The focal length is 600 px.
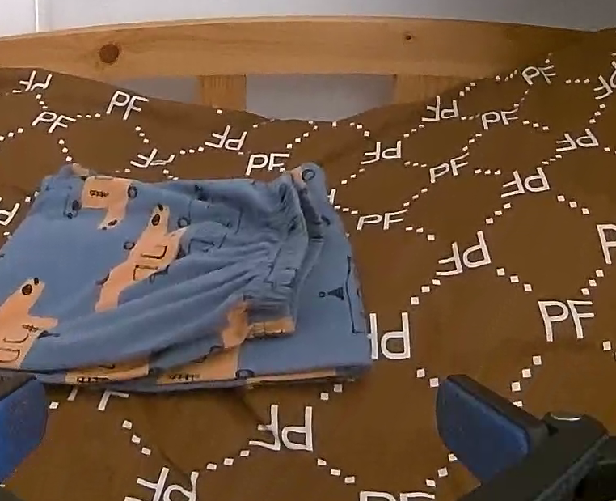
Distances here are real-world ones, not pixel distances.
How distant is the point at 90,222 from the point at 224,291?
152 mm

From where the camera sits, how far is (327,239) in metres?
0.35

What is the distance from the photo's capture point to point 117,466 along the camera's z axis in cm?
25.9

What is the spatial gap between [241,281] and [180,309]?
3.3 centimetres

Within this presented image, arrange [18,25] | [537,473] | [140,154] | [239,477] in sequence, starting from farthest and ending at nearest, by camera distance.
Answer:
1. [18,25]
2. [140,154]
3. [239,477]
4. [537,473]

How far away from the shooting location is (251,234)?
1.159ft

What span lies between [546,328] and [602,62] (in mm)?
270

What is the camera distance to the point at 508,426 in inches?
3.81

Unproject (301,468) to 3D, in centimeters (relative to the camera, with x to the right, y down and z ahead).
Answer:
(-0.2, 10.0, 26.7)

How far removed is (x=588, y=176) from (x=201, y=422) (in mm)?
282

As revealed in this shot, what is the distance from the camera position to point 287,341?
1.007 feet

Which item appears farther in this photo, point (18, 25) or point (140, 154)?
point (18, 25)

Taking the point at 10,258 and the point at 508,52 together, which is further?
the point at 508,52

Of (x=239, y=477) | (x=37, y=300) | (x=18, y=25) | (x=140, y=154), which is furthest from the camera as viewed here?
(x=18, y=25)

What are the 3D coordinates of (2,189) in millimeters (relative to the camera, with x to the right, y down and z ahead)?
(-249, -49, 448)

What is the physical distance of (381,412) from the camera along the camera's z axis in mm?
293

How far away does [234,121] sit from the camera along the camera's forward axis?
552mm

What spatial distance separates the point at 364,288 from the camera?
1.115ft

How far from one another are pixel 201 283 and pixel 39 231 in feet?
0.50

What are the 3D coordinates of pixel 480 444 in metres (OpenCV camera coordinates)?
(0.033, 0.037, 0.108)

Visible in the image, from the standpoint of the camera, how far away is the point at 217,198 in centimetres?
38.0

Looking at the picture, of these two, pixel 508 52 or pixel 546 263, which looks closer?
pixel 546 263

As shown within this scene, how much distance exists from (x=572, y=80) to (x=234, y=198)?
11.97 inches
